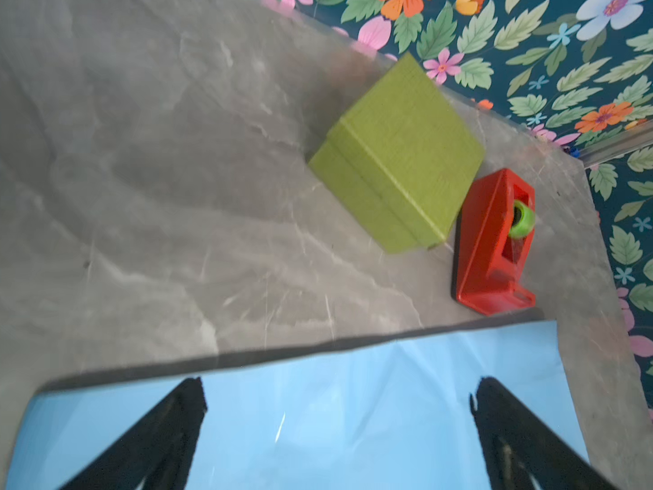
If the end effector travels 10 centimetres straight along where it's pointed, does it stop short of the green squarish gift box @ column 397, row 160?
Yes
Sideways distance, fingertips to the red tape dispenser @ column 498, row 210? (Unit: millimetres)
Right: 184 millimetres
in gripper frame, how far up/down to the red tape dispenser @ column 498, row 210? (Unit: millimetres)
Down: 54 millimetres
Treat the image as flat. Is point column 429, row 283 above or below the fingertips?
Above
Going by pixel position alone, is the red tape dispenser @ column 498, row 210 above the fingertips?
Yes
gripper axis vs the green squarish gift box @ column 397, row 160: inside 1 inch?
No
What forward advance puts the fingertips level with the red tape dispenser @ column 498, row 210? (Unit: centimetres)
25.2 centimetres
